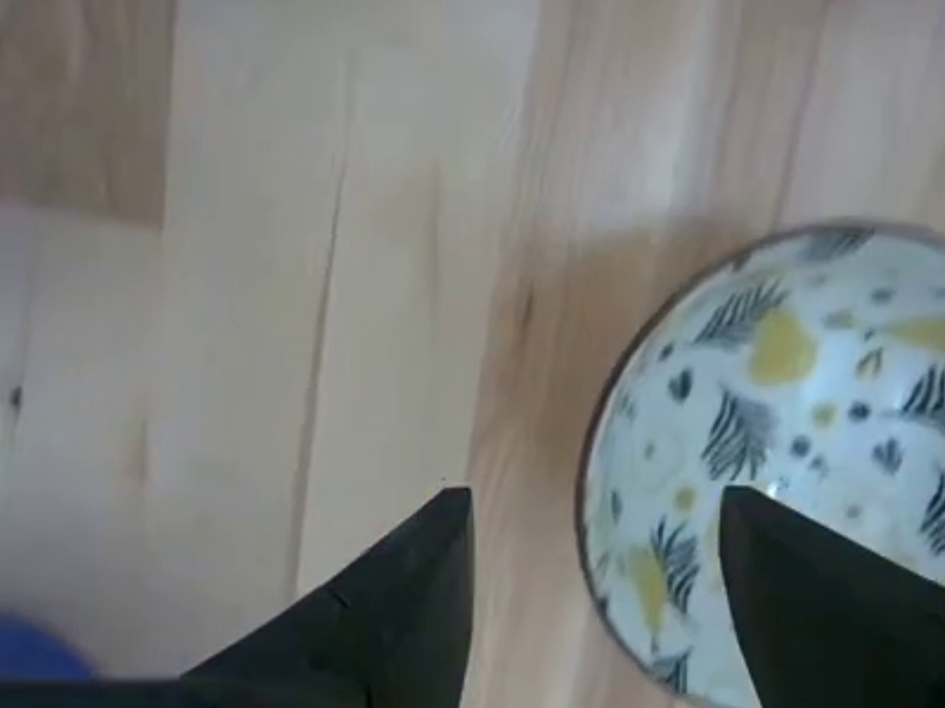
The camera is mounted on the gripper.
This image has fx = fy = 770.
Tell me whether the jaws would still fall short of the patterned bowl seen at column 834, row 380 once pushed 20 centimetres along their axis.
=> No.
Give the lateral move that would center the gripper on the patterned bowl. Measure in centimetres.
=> Right: 8 centimetres.
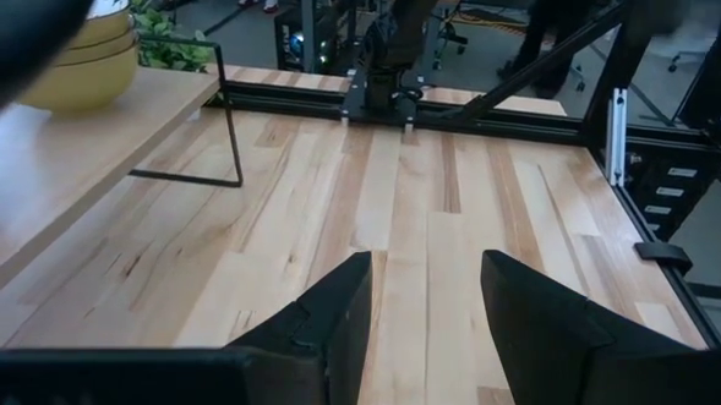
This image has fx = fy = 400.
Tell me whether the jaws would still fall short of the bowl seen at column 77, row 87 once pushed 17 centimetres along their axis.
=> Yes.
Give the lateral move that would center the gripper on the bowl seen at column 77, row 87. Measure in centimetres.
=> Left: 26 centimetres.
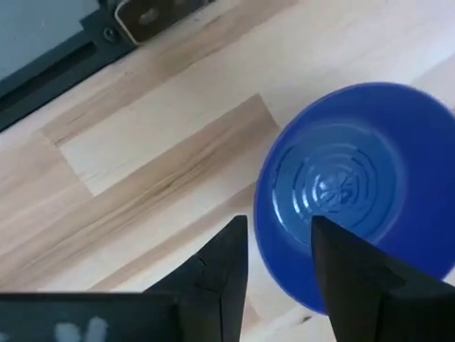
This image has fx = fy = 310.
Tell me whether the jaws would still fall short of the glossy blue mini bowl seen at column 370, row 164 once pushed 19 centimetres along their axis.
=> No.
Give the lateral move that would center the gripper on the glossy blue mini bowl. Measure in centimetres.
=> Right: 7 centimetres.
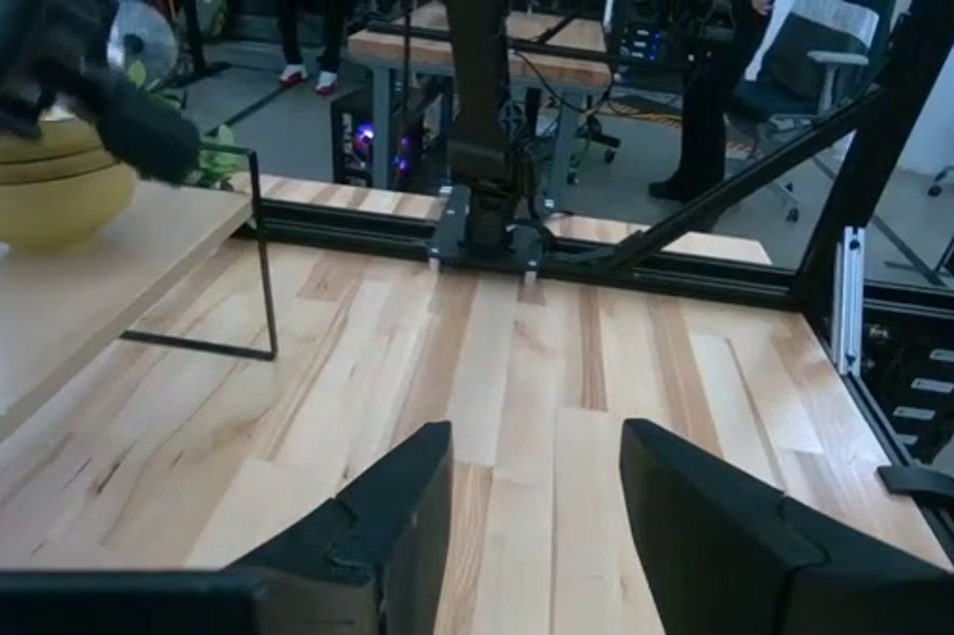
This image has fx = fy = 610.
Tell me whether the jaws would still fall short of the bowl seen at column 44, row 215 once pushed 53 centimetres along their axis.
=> No.
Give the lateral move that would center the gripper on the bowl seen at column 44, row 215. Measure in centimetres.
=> Left: 24 centimetres.
